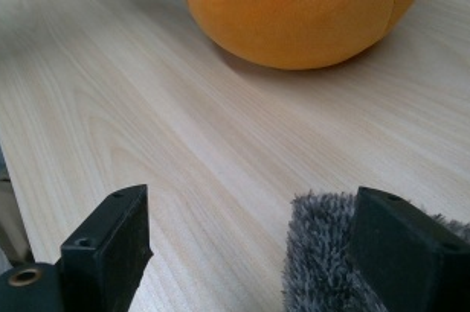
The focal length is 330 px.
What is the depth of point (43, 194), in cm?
20.4
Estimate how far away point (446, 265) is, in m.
0.06
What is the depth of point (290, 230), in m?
0.15
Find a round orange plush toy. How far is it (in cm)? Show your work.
Pixel: (290, 34)
Edge pixels: (206, 35), (385, 35)
Size in pixels = 385 − 206 = 179 px
Physical size ≈ 9.8 cm
Distance = focal length × physical size / size in pixels = 330 × 9.8 / 179 = 18.1 cm
